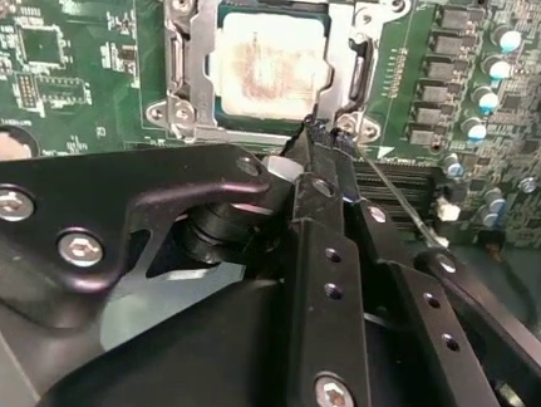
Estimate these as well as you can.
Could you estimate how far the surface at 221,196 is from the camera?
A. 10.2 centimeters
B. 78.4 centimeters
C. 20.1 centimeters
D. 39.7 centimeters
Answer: A. 10.2 centimeters
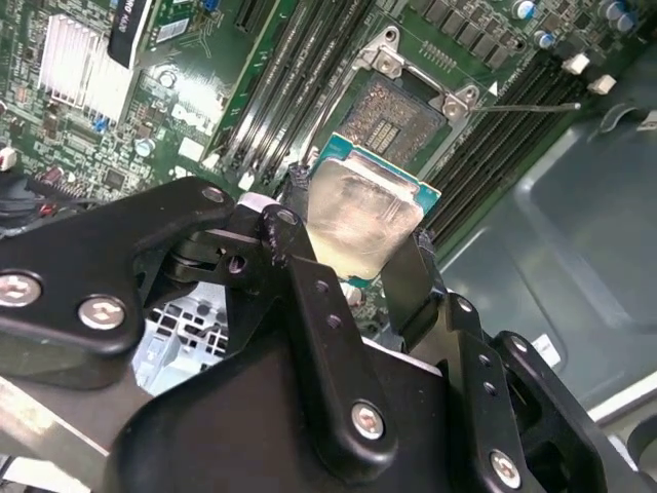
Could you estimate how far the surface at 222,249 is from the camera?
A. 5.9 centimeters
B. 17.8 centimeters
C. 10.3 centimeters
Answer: C. 10.3 centimeters
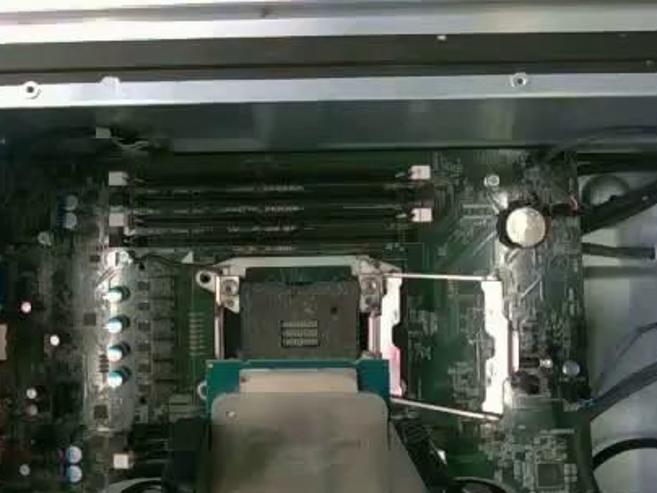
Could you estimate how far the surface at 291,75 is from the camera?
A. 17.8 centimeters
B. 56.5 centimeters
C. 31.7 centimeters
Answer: A. 17.8 centimeters
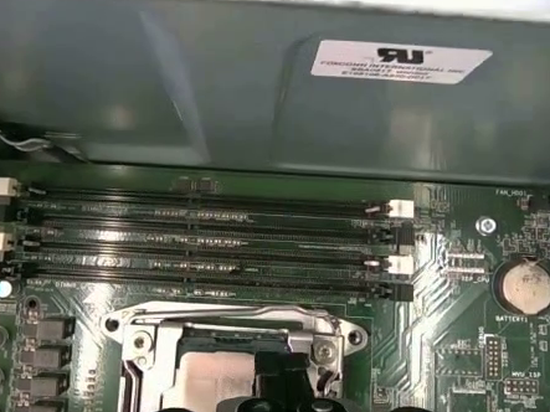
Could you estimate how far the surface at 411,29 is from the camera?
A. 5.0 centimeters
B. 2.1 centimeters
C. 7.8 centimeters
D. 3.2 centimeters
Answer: C. 7.8 centimeters
